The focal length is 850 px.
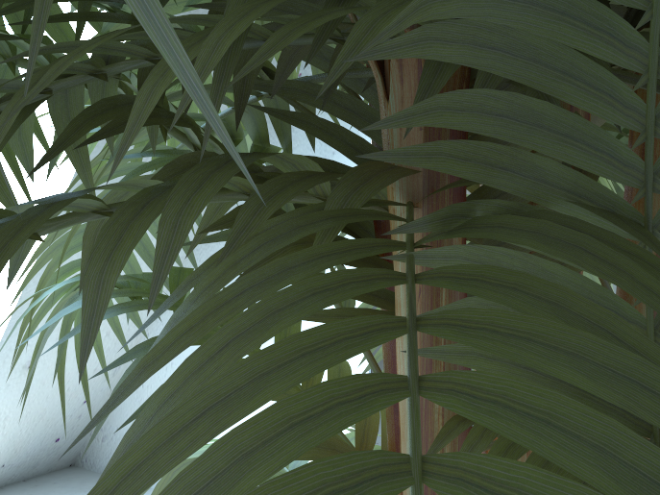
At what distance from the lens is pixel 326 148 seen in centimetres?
187

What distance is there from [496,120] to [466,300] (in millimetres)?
58

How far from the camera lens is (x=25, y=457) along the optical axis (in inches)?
88.2

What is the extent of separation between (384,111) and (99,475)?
7.40 ft

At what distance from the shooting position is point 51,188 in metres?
1.73

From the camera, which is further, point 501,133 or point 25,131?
point 25,131

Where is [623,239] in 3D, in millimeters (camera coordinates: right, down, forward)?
(82, -2, 236)

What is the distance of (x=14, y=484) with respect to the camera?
2.27 metres

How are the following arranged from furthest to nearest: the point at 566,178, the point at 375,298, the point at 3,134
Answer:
the point at 375,298 → the point at 566,178 → the point at 3,134

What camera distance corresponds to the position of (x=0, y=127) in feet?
0.70

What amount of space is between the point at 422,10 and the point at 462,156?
0.18 feet

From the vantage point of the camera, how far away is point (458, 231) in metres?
0.24

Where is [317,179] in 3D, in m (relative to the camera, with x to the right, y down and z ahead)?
(0.00, -0.02, 0.29)

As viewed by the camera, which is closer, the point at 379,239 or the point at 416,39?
the point at 416,39

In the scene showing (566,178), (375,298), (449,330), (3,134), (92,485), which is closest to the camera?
(449,330)

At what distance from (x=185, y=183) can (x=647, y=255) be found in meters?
0.14

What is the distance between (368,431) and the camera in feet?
1.39

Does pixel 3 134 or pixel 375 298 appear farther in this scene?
pixel 375 298

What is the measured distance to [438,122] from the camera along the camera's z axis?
225mm

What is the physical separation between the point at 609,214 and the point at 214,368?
5.0 inches

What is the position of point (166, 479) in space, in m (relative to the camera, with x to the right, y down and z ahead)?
(-0.12, 0.18, 0.64)

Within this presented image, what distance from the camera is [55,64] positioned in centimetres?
23

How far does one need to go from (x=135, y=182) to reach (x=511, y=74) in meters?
0.14
